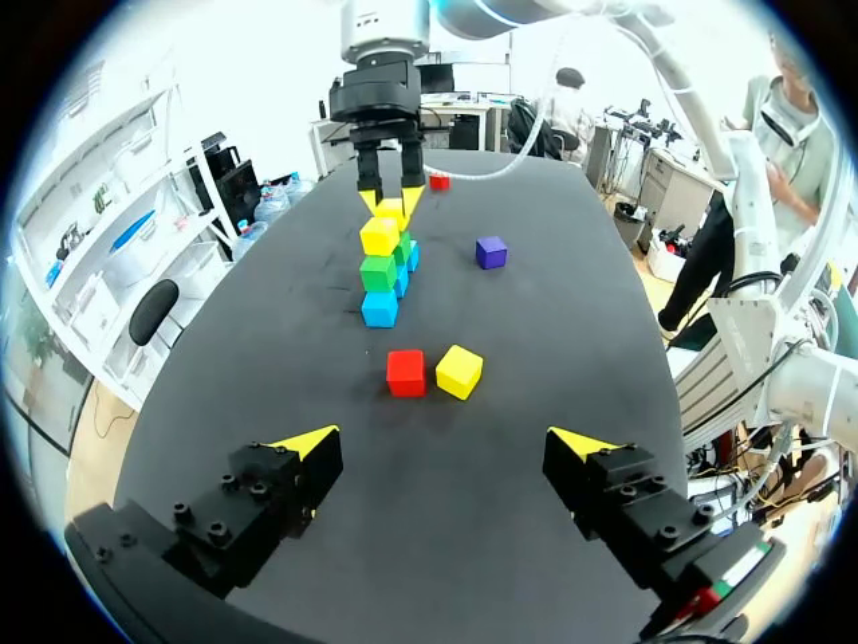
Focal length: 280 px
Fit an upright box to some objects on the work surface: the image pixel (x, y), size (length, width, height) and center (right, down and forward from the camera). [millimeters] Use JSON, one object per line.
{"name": "red cube", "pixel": [405, 374], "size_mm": [34, 32, 28], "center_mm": [-19, 48, 252]}
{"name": "blue cube", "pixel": [380, 309], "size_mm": [34, 23, 32], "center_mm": [-51, -10, 302]}

